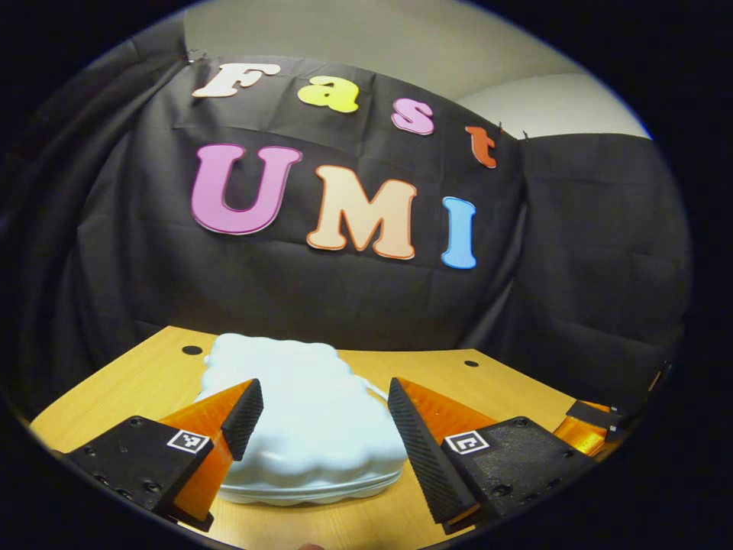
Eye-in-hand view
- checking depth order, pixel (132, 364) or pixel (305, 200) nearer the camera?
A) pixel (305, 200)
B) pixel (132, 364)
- B
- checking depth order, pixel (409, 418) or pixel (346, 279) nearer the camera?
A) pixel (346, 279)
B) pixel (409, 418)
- B
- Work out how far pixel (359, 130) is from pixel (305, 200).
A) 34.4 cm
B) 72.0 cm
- A
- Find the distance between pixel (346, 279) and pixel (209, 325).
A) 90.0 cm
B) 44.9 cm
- B
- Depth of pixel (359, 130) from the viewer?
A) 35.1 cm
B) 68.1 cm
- B
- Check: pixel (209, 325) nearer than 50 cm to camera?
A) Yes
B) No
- B
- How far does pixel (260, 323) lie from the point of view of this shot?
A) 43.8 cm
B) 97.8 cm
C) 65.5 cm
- C
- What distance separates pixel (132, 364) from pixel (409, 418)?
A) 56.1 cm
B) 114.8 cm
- A
